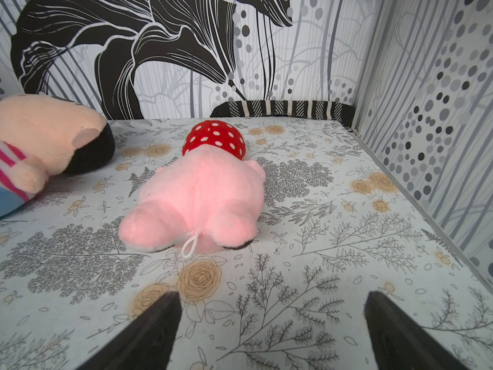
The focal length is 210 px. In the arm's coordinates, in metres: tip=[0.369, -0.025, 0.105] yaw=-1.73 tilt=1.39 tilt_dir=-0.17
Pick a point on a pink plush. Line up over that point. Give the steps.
Pink plush: pixel (201, 195)
Going straight down, the gripper lands at: (267, 366)
Offset right in the picture ≈ -0.056 m
Offset up in the picture ≈ 0.076 m
Picture right, in the arm's axes = (cos(yaw), sin(yaw)) = (cos(-1.73), sin(-1.73)) = (-0.159, -0.987)
Picture up, in the arm's axes = (-sin(yaw), cos(yaw)) = (0.987, -0.159)
Move = offset right × picture right + offset up × picture up = -0.056 × (-0.159, -0.987) + 0.076 × (0.987, -0.159) = (0.084, 0.043) m
New position = tip + move = (0.369, -0.025) + (0.084, 0.043) = (0.453, 0.018) m
Distance to move = √(0.084² + 0.043²) = 0.094 m
Lined up to begin with (within 0.02 m)? 0.094 ≥ 0.02, so no
